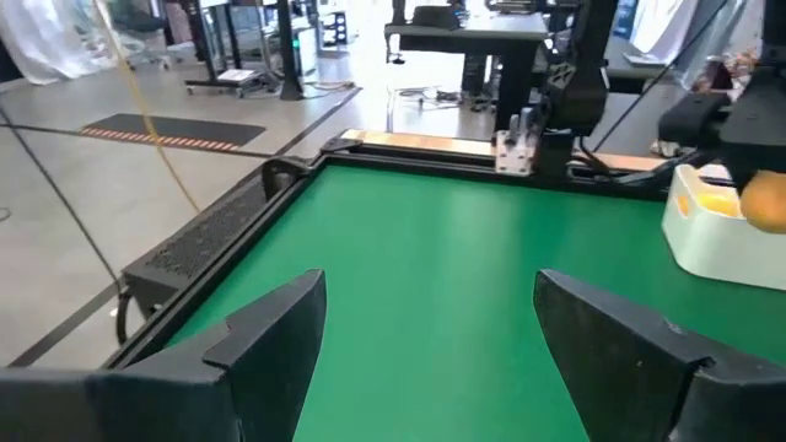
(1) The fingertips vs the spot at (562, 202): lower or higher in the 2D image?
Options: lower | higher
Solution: lower
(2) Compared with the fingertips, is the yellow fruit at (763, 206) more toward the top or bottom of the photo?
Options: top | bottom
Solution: top
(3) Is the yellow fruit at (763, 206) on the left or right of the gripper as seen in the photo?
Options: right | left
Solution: right
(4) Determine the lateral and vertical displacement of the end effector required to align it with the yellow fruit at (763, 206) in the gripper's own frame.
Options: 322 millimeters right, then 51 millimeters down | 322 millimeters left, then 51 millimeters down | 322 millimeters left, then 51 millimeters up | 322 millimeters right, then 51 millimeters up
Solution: 322 millimeters right, then 51 millimeters down
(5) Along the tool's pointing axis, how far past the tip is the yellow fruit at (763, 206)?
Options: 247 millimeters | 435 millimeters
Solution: 247 millimeters
